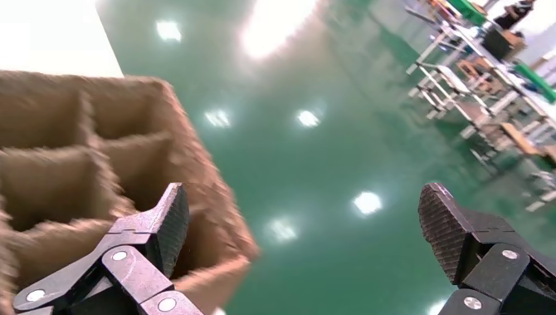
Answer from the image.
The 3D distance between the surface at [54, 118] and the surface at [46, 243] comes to 16.5 centimeters.
